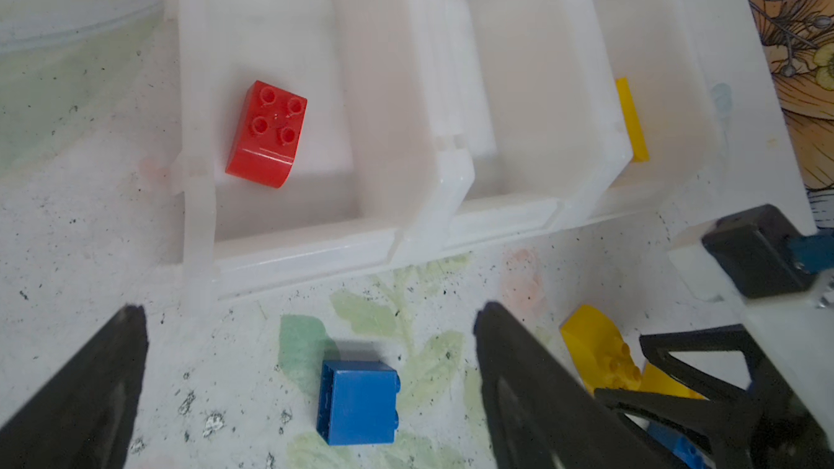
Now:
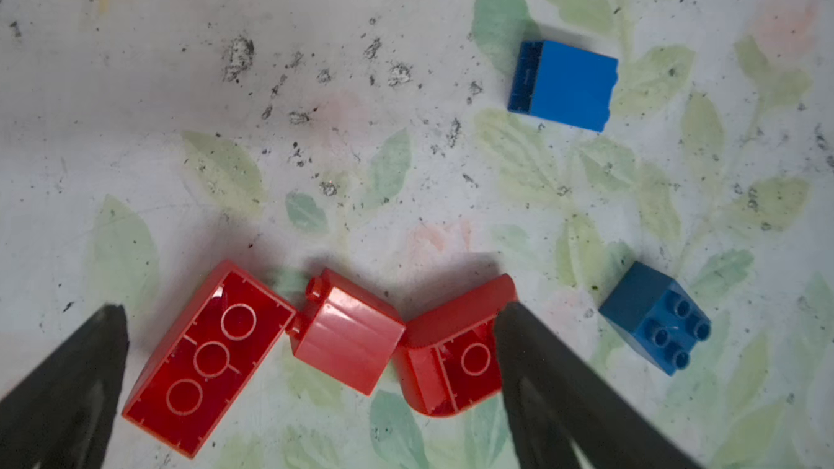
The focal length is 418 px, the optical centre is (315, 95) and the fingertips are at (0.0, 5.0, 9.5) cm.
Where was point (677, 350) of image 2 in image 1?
out of view
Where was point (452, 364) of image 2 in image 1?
out of view
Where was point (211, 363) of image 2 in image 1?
out of view
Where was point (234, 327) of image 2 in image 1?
out of view
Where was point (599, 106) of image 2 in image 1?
[386, 418]
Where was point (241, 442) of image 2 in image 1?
out of view
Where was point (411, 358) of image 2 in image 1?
out of view
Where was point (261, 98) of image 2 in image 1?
out of view
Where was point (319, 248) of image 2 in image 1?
out of view
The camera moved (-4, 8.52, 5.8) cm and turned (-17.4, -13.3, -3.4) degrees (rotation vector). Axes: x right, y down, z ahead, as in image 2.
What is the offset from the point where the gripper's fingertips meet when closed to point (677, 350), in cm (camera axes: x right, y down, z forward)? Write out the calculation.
In image 1: out of view, so can't triangulate
Depth by eye: about 18.6 cm
Right of the camera: about 16.2 cm
Down from the camera: about 10.7 cm
From the fingertips = (right, down, depth) - fingertips = (16.2, 10.7, 18.6) - (0.0, 5.0, 9.5) = (16.2, 5.7, 9.1) cm
If I closed now, would that point be between the fingertips? no
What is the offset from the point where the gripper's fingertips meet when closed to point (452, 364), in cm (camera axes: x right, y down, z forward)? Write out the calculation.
In image 1: out of view, so can't triangulate
Depth by eye: about 17.3 cm
Right of the camera: about 5.7 cm
Down from the camera: about 10.5 cm
From the fingertips = (right, down, depth) - fingertips = (5.7, 10.5, 17.3) - (0.0, 5.0, 9.5) = (5.7, 5.5, 7.8) cm
If I closed now, would that point be between the fingertips? no
